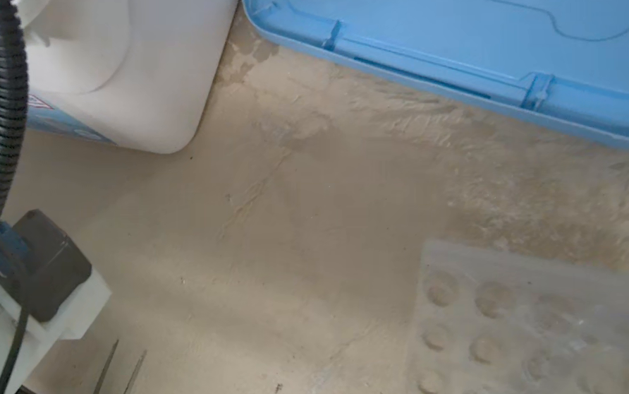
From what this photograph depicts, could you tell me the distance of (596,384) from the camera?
9.32 inches

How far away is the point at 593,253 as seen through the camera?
25.1 cm

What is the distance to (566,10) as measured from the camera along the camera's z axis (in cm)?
27.8

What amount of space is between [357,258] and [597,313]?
97mm

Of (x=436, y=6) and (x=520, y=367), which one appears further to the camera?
(x=436, y=6)

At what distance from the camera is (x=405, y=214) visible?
26.8 centimetres

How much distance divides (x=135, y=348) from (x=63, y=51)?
171 mm

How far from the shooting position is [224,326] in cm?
26.5

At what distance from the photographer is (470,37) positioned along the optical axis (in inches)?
11.11

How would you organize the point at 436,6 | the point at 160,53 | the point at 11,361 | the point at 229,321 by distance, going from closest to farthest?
the point at 11,361 → the point at 160,53 → the point at 229,321 → the point at 436,6

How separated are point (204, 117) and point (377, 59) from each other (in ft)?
0.36

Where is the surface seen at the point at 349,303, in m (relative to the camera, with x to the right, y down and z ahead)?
(0.014, 0.050, 0.260)

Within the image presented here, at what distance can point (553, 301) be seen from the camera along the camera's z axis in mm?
247

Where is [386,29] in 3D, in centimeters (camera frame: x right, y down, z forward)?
(3.7, -9.1, 29.2)

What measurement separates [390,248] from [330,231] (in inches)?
1.21

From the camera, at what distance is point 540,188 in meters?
0.26

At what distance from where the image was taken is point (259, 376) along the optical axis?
255 millimetres

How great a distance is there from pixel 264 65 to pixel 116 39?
0.13 m

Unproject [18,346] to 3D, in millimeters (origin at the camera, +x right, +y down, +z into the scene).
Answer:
(-105, 51, 152)

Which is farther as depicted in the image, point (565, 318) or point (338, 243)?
point (338, 243)

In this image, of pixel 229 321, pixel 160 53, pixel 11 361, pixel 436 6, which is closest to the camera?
pixel 11 361

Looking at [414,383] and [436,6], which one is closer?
[414,383]
